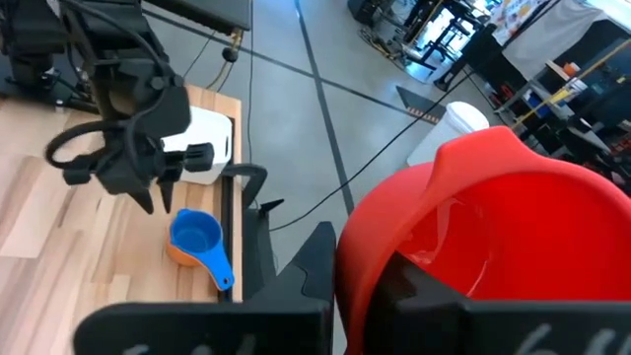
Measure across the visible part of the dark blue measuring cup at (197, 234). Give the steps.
Real size ≈ 12.5 cm
Edges: (176, 215), (231, 267)
Size in the image = √((231 - 176)² + (267 - 215)²) = 76 px
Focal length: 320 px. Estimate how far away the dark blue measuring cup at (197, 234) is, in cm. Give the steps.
Depth = focal length · real size / size in the image = 320 · 12.5 / 76 = 52.6 cm
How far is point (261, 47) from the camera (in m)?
2.934
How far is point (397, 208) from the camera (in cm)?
7.9
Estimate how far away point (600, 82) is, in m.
2.262
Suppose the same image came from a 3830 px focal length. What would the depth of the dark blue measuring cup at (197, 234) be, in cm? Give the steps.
Depth = focal length · real size / size in the image = 3830 · 12.5 / 76 = 629.9 cm
